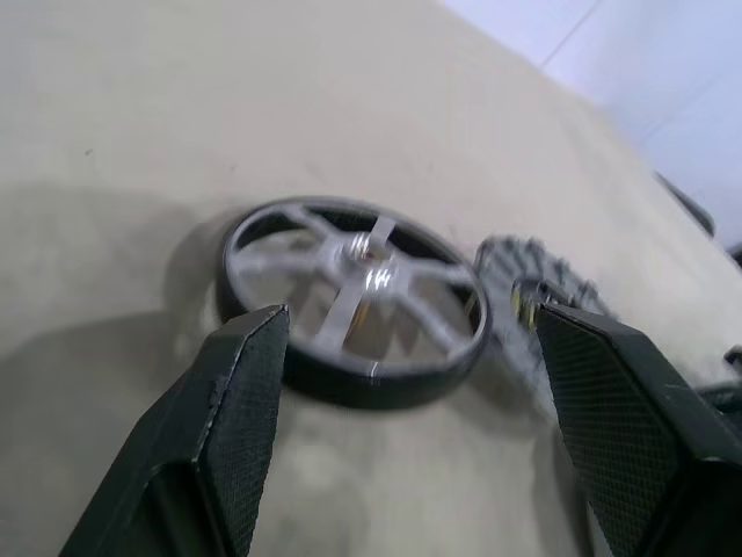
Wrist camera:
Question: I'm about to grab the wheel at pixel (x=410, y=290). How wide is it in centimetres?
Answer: 7.7 cm.

